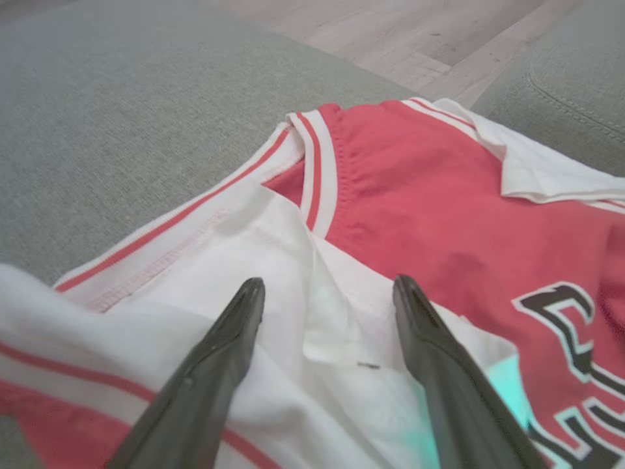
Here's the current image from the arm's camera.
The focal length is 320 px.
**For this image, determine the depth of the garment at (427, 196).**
Approx. 5.8 inches.

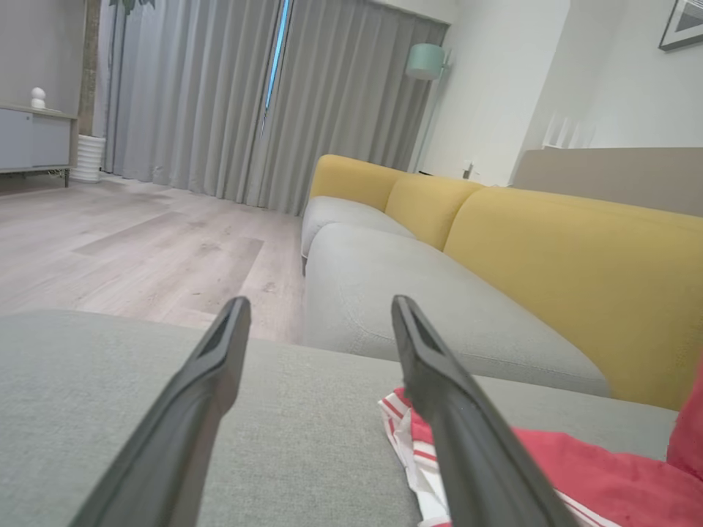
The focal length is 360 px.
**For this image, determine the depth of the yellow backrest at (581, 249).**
Approx. 37.2 inches.

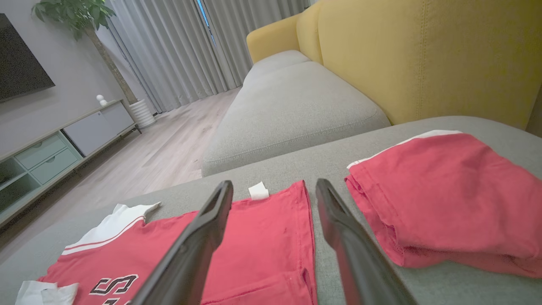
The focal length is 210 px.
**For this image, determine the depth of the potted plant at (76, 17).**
Approx. 89.5 inches.

